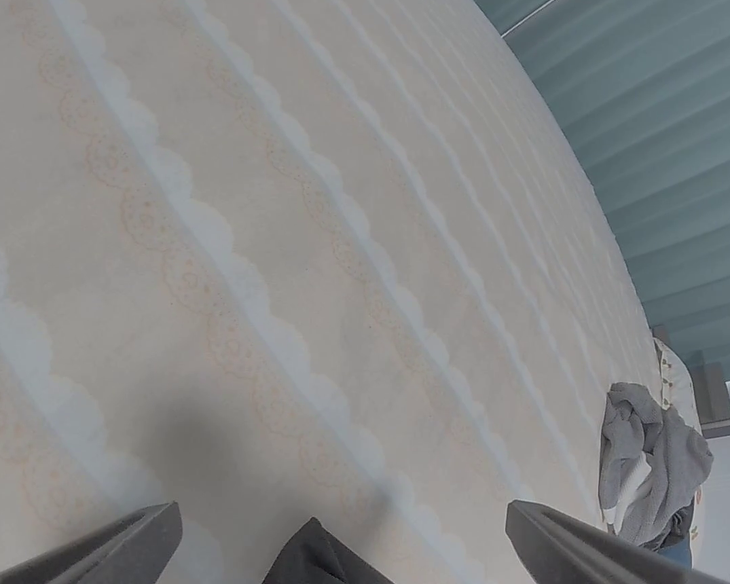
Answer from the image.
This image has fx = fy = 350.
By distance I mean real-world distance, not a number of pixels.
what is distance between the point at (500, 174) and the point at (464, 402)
The distance is about 0.272 m.

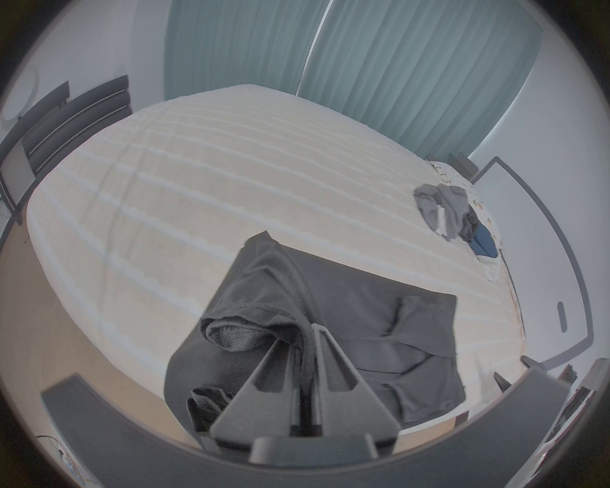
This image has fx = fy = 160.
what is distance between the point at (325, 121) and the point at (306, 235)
The distance is about 0.723 m.

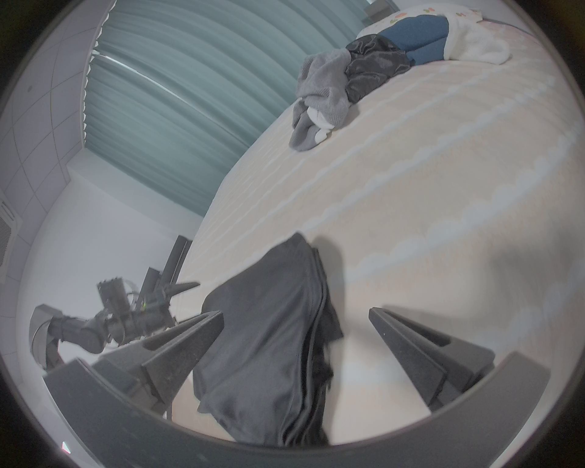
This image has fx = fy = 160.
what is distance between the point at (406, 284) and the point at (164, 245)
The distance is about 2.994 m.

